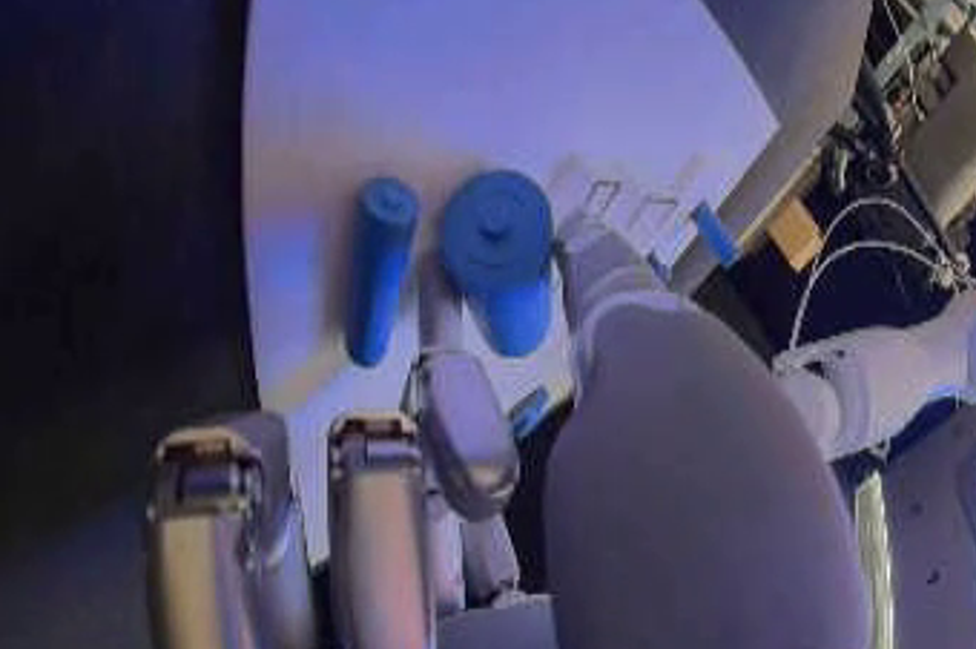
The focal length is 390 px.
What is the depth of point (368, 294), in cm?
9.5
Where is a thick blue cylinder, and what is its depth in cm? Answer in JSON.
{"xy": [498, 254], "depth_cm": 11.9}
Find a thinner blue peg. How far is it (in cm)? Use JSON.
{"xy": [377, 265], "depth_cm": 8.9}
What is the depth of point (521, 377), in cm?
30.9
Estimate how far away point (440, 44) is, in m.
0.074
